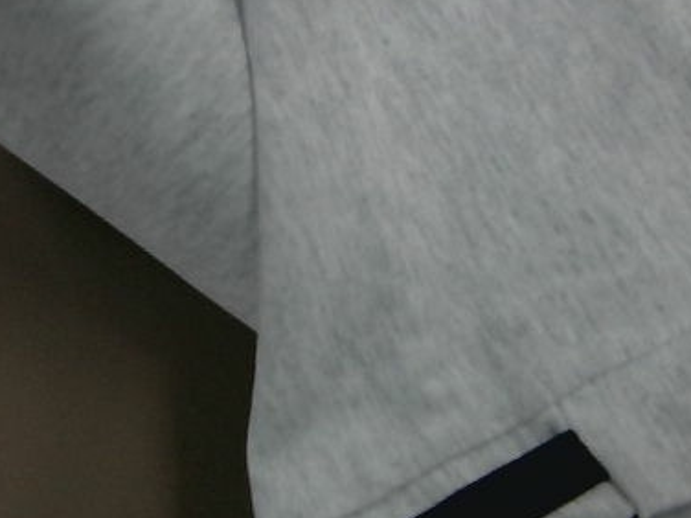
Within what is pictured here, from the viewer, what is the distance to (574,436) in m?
0.166

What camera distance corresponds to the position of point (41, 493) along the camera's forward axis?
19.6 cm

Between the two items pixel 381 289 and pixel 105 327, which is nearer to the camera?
pixel 381 289

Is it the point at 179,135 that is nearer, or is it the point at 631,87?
the point at 179,135

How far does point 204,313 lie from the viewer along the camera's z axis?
204 millimetres

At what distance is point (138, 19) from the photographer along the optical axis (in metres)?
0.152

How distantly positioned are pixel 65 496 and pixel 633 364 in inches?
5.06

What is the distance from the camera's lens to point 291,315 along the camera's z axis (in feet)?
0.535

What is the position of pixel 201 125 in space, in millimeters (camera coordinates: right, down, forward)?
(-27, -25, 158)

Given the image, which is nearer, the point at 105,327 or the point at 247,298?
the point at 247,298

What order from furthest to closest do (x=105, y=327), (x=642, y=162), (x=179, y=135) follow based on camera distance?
(x=105, y=327)
(x=642, y=162)
(x=179, y=135)

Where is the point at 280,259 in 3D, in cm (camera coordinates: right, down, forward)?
(-1.2, 0.0, 16.2)

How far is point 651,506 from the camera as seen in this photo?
0.165 m

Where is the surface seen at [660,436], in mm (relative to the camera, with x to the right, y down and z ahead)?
(60, 34, 167)

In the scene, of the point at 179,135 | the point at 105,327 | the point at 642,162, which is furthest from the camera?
the point at 105,327

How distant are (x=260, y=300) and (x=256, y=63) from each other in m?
0.046

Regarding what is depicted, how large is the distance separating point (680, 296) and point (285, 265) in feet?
0.259

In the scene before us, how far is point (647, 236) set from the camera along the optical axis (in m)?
0.176

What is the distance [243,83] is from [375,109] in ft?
0.089

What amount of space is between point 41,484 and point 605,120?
151 mm

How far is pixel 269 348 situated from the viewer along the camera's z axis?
6.45 inches

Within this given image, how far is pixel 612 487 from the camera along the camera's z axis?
16.5 cm

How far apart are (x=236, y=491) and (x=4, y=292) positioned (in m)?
0.073
